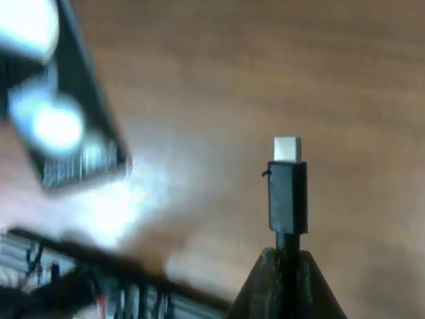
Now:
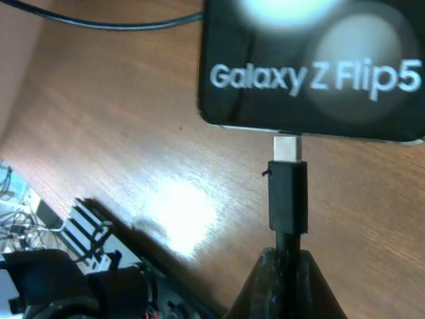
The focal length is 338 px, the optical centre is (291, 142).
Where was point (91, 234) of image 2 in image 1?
[25, 258]
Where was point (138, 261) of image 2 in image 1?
[73, 266]
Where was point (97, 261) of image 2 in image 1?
[40, 277]
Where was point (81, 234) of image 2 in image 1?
[16, 261]
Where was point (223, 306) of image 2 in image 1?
[153, 273]
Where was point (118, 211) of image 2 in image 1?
[42, 230]
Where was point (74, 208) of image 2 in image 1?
[0, 242]
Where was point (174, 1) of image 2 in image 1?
hidden
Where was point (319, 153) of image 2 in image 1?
[182, 142]
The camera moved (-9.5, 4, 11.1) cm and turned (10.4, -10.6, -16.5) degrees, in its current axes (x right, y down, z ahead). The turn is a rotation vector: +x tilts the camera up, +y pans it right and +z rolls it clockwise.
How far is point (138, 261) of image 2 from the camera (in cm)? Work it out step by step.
In image 1: (73, 266)
Lens distortion: small
Corrected for the turn = (73, 266) rotated by (-10.4, 10.6, 16.5) degrees = (109, 265)
Parallax in x = 109 - 138 = -29 px
Pixels from centre = 109 - 291 = -182 px
Depth = (focal length · move right - pixels from centre · move ahead) / parallax = (338 · (-9.5) - (-182) · 11.1) / (-29) = (-3211 - (-2020.2)) / (-29) = -1190.8 / (-29) = 41.1 cm
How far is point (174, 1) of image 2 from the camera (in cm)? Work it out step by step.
In image 1: hidden, so can't triangulate
Estimated depth ≈ 50.0 cm
